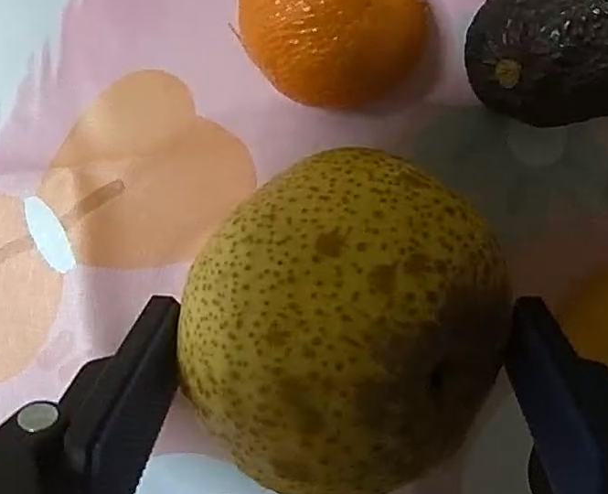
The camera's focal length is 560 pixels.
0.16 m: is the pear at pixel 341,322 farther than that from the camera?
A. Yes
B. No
B
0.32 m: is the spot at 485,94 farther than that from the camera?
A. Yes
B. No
B
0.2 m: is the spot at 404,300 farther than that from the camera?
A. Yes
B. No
B
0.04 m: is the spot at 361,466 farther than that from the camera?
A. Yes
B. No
A
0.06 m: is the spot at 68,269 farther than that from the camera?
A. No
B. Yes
B
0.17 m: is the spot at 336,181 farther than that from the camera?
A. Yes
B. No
B
